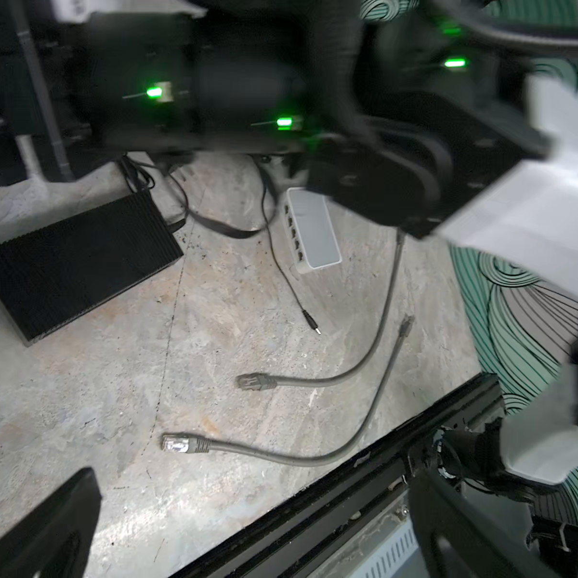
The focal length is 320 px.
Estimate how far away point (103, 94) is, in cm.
14.0
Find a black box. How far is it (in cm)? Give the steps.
Position in the image: (78, 265)
Edge pixels: (58, 221), (104, 302)
Span in pixels = √((104 − 58)² + (302 − 221)²) = 93 px
Actual span ≈ 6.9 cm
Distance = focal length × actual span ÷ span in pixels = 320 × 6.9 ÷ 93 = 23.7 cm
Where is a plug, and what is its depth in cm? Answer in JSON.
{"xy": [311, 323], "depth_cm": 41.5}
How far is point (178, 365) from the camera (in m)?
0.307
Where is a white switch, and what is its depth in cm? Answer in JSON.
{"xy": [314, 229], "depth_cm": 42.5}
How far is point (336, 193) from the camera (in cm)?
13.8
